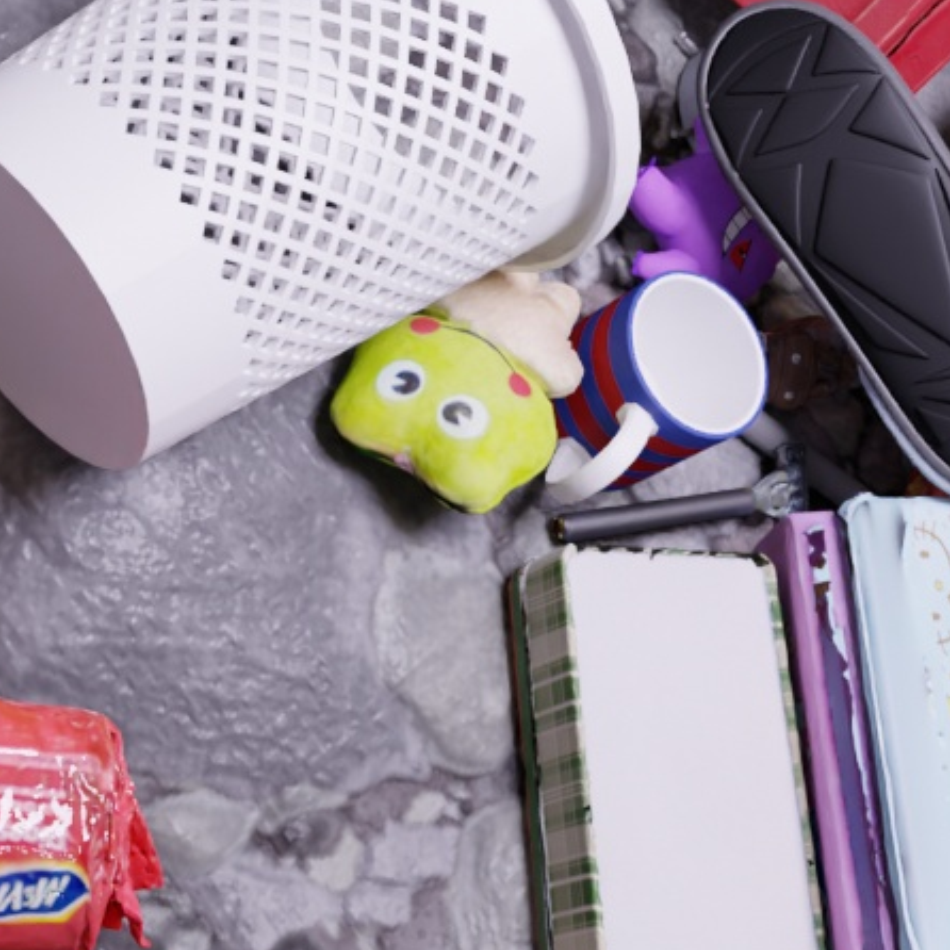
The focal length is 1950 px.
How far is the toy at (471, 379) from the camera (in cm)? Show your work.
Edges: (335, 387), (578, 387)
Actual size across the view: about 9.8 cm
Apparent size = 578 - 335 = 243 px
Depth = focal length * actual size / apparent size = 1950 * 9.8 / 243 = 78.6 cm
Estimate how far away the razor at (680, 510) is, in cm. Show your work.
Edges: (552, 543), (802, 468)
Actual size across the view: about 11.5 cm
Apparent size = sqrt((802 - 552)^2 + (543 - 468)^2) = 261 px
Depth = focal length * actual size / apparent size = 1950 * 11.5 / 261 = 85.9 cm
